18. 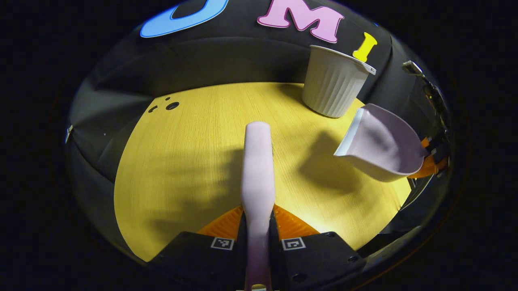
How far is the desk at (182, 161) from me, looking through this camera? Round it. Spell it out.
Twenty-one centimetres.
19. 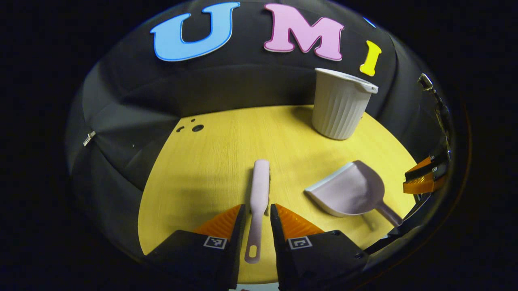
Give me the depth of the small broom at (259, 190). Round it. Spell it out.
Eighteen centimetres.
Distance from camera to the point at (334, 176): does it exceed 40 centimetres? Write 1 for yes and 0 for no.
0
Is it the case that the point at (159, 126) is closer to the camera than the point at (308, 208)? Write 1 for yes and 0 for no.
0
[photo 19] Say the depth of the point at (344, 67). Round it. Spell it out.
Thirty-four centimetres.
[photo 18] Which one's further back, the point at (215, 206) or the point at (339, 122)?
The point at (339, 122).
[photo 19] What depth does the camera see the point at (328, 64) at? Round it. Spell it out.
Thirty-four centimetres.
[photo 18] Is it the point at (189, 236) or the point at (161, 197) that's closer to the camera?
The point at (189, 236).
